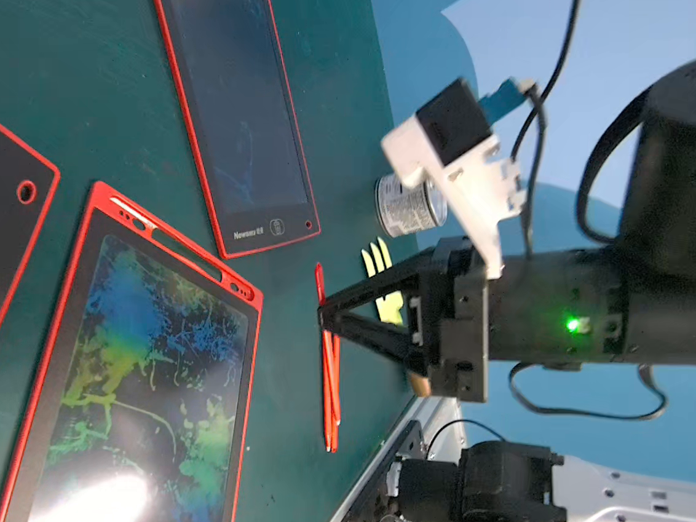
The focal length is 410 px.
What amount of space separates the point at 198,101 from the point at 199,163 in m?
0.041

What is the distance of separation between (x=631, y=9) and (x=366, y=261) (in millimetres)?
402

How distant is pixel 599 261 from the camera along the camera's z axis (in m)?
0.239

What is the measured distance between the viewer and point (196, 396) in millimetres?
230

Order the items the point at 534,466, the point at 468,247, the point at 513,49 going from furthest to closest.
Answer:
the point at 513,49 → the point at 534,466 → the point at 468,247

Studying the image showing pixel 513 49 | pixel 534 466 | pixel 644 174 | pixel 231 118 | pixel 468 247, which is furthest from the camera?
pixel 513 49

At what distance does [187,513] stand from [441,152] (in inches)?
8.96

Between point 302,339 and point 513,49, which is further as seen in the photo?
point 513,49

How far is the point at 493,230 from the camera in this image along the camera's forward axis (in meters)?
0.234

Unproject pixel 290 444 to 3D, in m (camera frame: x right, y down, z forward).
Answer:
(-0.045, 0.133, 0.305)

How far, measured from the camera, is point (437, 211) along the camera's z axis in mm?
527

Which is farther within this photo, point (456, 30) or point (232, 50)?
point (456, 30)

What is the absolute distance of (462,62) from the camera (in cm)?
63.9

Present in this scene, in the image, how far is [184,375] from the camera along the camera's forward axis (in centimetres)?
22.4

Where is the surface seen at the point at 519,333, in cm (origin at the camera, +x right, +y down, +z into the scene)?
(8.4, 3.7, 23.9)

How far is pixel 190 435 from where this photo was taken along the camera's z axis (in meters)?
0.221

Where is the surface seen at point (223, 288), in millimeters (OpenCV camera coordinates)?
(-84, 18, 266)

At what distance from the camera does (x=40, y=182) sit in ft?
0.553

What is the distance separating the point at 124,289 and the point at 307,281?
18.4 cm

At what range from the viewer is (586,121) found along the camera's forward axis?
0.619m

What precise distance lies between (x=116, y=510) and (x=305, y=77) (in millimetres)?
376

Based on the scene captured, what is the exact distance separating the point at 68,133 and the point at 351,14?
0.443m

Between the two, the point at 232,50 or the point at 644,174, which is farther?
the point at 232,50
